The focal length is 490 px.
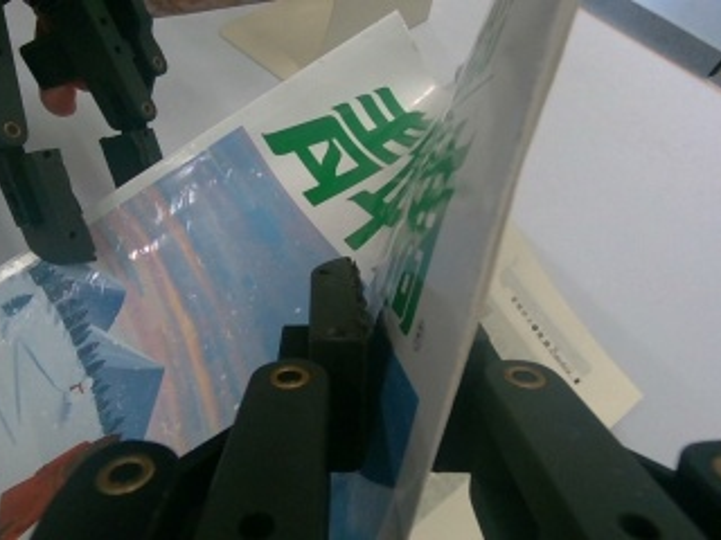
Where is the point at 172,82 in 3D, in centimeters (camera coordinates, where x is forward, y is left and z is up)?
(29.9, 11.8, 11.8)

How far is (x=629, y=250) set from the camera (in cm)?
27.4

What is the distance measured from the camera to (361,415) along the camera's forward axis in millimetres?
83

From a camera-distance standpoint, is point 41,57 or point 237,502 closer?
point 237,502

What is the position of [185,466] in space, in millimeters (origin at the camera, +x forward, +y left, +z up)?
(60, 22, -25)

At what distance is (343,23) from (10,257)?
229mm

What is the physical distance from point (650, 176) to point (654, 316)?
0.103 metres

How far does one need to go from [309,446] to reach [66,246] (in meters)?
0.154

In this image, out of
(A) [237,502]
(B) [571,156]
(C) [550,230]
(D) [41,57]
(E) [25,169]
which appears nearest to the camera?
(A) [237,502]

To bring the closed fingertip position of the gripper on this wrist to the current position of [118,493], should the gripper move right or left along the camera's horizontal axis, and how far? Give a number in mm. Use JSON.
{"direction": "left", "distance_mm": 29}

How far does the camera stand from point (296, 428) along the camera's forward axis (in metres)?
0.063

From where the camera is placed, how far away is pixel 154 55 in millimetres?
198

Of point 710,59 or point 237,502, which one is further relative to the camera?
point 710,59

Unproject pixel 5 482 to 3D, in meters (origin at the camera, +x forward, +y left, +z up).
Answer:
(0.172, 0.131, -0.079)

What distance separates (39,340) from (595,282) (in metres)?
0.265

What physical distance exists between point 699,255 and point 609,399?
0.374ft

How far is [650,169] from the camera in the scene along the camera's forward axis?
313 millimetres

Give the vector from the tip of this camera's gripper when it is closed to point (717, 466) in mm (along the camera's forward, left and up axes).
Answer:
(-53, -40, -17)

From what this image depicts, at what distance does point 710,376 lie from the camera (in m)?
0.239

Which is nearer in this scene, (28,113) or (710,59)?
(28,113)

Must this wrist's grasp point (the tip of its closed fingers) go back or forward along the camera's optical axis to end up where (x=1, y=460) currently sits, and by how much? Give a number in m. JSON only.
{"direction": "forward", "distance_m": 0.063}

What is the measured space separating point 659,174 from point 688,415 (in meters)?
0.155

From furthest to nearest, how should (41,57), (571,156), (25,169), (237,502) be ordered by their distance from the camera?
1. (571,156)
2. (41,57)
3. (25,169)
4. (237,502)

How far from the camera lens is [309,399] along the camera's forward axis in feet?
0.227

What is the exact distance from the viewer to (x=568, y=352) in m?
0.235

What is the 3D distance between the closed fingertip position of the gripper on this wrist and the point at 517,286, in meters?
0.158

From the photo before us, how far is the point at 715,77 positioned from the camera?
157.1cm
